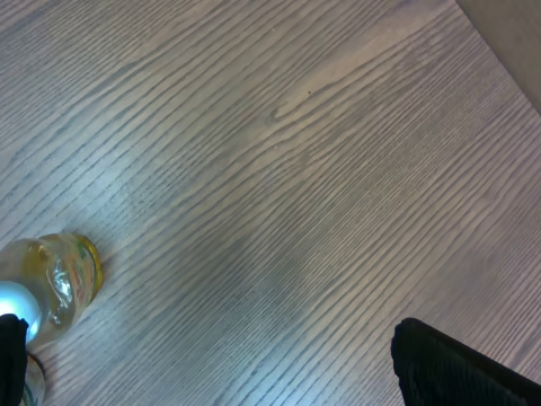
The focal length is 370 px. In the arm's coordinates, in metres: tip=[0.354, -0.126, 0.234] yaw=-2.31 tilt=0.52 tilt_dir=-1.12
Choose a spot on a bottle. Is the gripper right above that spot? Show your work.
Bottle: pixel (43, 274)
Going straight down, the gripper lands at: (164, 253)
Error right in the image ~ -0.070 m
Error up in the image ~ 0.001 m
Image right, in the arm's axes = (cos(yaw), sin(yaw)) = (cos(-2.31), sin(-2.31)) = (-0.674, -0.739)
Image up, in the arm's axes = (-sin(yaw), cos(yaw)) = (0.739, -0.674)
Move = error right * image right + error up * image up = -0.070 * (-0.674, -0.739) + 0.001 * (0.739, -0.674) = (0.048, 0.051) m
New position = tip + move = (0.354, -0.126) + (0.048, 0.051) = (0.402, -0.075) m
Distance to move = sqrt(0.048**2 + 0.051**2) = 0.070 m
Lined up (within 0.02 m)? 0.070 >= 0.02, so no
